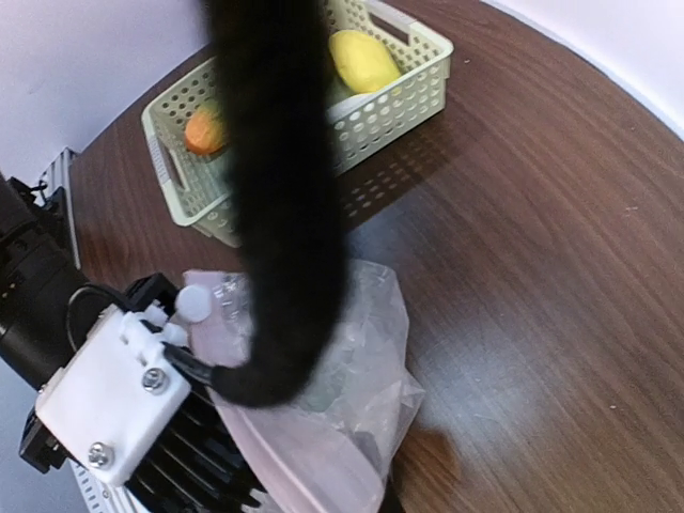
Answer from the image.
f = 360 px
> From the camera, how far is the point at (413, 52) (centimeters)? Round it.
Roughly 34 cm
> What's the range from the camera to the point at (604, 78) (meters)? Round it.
Roughly 0.33 m
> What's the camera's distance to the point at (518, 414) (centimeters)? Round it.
Roughly 25 cm
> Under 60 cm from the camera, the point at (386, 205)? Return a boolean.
True
